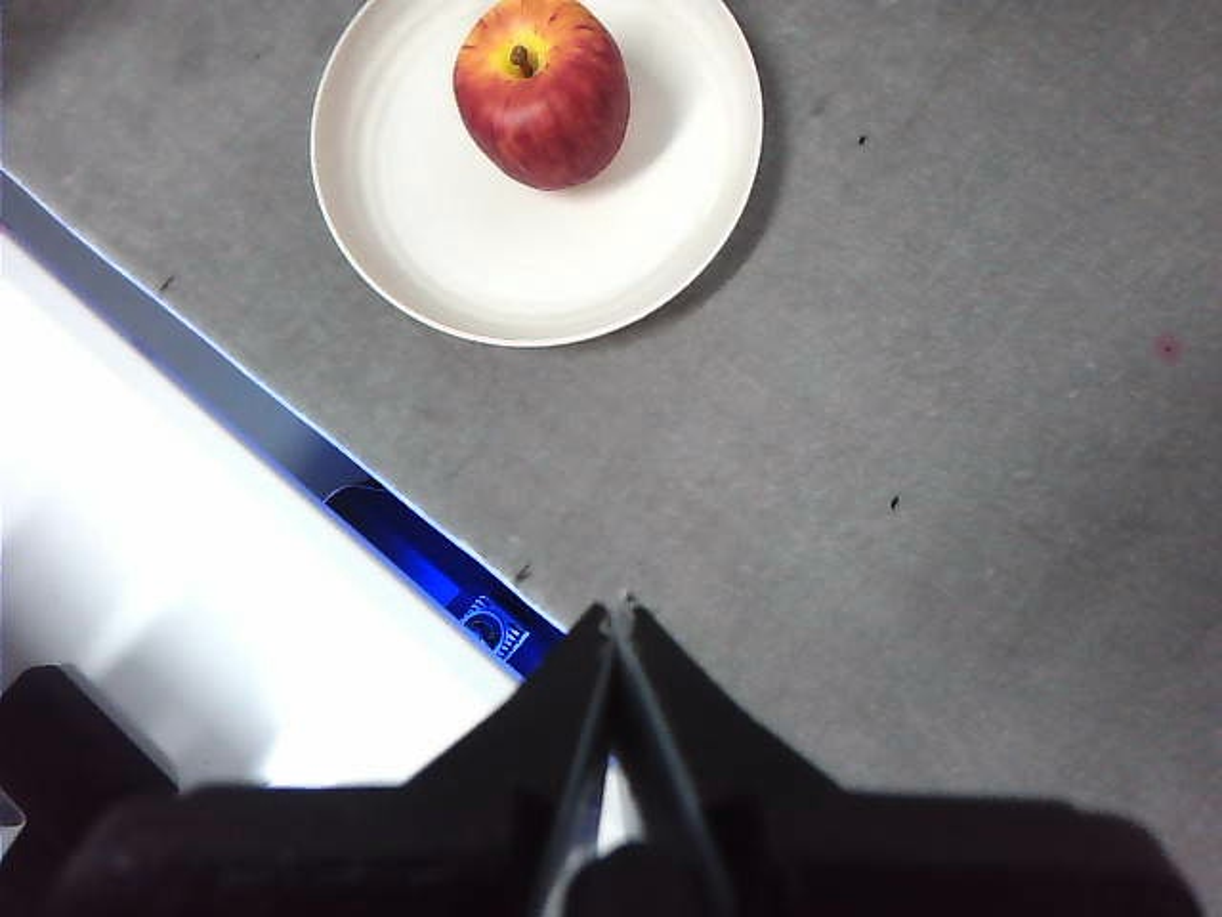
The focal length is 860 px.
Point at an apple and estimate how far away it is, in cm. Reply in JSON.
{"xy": [545, 90], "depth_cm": 33.6}
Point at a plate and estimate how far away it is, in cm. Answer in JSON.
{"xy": [442, 230], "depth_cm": 39.8}
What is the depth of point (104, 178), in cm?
41.9
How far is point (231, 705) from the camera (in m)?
0.37
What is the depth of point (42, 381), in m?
0.40
